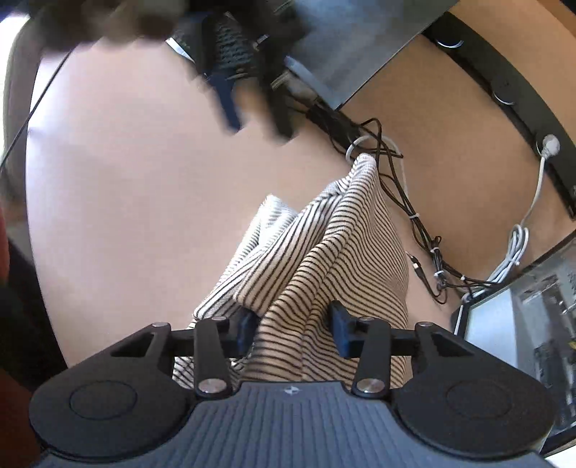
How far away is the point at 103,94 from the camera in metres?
0.212

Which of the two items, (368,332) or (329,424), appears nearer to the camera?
(329,424)

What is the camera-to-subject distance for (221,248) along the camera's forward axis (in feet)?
0.674

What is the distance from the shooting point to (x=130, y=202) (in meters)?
0.177

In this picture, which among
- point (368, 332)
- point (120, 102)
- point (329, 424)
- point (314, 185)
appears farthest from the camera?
point (314, 185)

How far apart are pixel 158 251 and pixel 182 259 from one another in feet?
0.061

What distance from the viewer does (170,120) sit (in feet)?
0.820

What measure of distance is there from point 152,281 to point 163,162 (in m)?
0.115

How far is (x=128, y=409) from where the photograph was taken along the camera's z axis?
0.042 m

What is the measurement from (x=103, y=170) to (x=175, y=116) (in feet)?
0.398

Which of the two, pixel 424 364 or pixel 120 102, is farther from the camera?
pixel 120 102

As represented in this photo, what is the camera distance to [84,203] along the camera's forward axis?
0.499ft

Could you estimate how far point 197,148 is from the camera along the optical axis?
9.84 inches

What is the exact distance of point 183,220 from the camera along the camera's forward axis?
0.198 metres

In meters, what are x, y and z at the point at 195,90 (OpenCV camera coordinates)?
(-0.135, -0.208, 0.309)

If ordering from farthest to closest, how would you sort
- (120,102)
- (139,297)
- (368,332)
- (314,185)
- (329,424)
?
(314,185) → (120,102) → (139,297) → (368,332) → (329,424)

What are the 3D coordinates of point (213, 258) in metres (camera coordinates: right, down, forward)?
(-0.061, 0.013, 0.197)

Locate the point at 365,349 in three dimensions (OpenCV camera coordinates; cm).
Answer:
(2.1, 3.1, 7.2)

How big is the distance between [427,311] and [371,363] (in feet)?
1.052

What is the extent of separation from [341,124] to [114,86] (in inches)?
14.67

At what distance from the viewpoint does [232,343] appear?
0.267 feet

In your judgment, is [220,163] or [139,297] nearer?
[139,297]

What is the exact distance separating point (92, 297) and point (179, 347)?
3.87 inches
